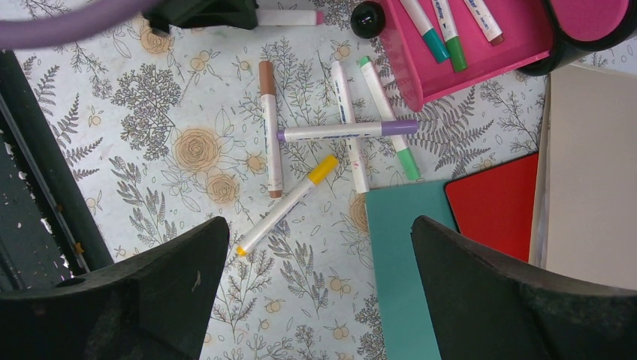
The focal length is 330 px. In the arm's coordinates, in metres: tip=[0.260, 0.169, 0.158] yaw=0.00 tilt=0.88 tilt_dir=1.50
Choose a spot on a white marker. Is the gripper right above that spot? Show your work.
White marker: pixel (286, 204)
Going straight down, the gripper lands at: (307, 204)
Gap right in the picture: about -0.019 m
Gap up in the picture: about 0.001 m
Picture right, in the arm's axes = (cos(yaw), sin(yaw)) = (cos(0.00), sin(0.00)) = (1.000, 0.000)
Picture up, in the arm's axes = (-sin(yaw), cos(yaw)) = (0.000, 1.000)
Move = gap right * picture right + gap up * picture up = -0.019 * (1.000, 0.000) + 0.001 * (0.000, 1.000) = (-0.019, 0.001) m
New position = tip + move = (0.260, 0.169) + (-0.019, 0.001) = (0.241, 0.170) m
Length of the move = sqrt((-0.019)^2 + 0.001^2) = 0.019 m
Lined up (within 0.02 m)? 0.019 < 0.02, so yes
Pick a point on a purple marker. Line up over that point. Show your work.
Purple marker: pixel (392, 127)
Going straight down, the gripper lands at: (307, 204)
Gap right in the picture: about 0.073 m
Gap up in the picture: about 0.068 m
Picture right, in the arm's axes = (cos(yaw), sin(yaw)) = (cos(0.00), sin(0.00)) = (1.000, 0.000)
Picture up, in the arm's axes = (-sin(yaw), cos(yaw)) = (0.000, 1.000)
Move = gap right * picture right + gap up * picture up = 0.073 * (1.000, 0.000) + 0.068 * (0.000, 1.000) = (0.073, 0.068) m
New position = tip + move = (0.260, 0.169) + (0.073, 0.068) = (0.333, 0.237) m
Length of the move = sqrt(0.073^2 + 0.068^2) = 0.100 m
Lined up before moving (within 0.02 m)? 0.100 >= 0.02, so no
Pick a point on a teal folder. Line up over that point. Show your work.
Teal folder: pixel (396, 204)
Going straight down, the gripper lands at: (307, 204)
Gap right in the picture: about 0.085 m
Gap up in the picture: about 0.000 m
Picture right, in the arm's axes = (cos(yaw), sin(yaw)) = (cos(0.00), sin(0.00)) = (1.000, 0.000)
Picture up, in the arm's axes = (-sin(yaw), cos(yaw)) = (0.000, 1.000)
Move = gap right * picture right + gap up * picture up = 0.085 * (1.000, 0.000) + 0.000 * (0.000, 1.000) = (0.085, 0.000) m
New position = tip + move = (0.260, 0.169) + (0.085, 0.000) = (0.345, 0.169) m
Length of the move = sqrt(0.085^2 + 0.000^2) = 0.085 m
Lined up before moving (within 0.02 m)? 0.085 >= 0.02, so no
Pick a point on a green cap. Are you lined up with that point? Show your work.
Green cap: pixel (454, 46)
Going straight down, the gripper lands at: (307, 204)
Gap right in the picture: about 0.134 m
Gap up in the picture: about 0.143 m
Picture right, in the arm's axes = (cos(yaw), sin(yaw)) = (cos(0.00), sin(0.00)) = (1.000, 0.000)
Picture up, in the arm's axes = (-sin(yaw), cos(yaw)) = (0.000, 1.000)
Move = gap right * picture right + gap up * picture up = 0.134 * (1.000, 0.000) + 0.143 * (0.000, 1.000) = (0.134, 0.143) m
New position = tip + move = (0.260, 0.169) + (0.134, 0.143) = (0.394, 0.312) m
Length of the move = sqrt(0.134^2 + 0.143^2) = 0.196 m
Lined up (within 0.02 m)? 0.196 >= 0.02, so no
